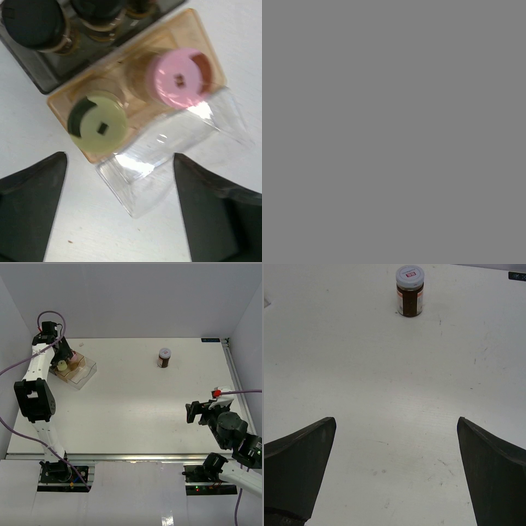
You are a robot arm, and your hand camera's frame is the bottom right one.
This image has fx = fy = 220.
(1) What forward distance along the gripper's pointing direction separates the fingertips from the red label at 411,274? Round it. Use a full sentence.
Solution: The fingertips would draw even with the red label at 411,274 after a forward move of 41 centimetres.
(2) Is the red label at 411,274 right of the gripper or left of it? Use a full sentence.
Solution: To reach the red label at 411,274, the hand has to go right.
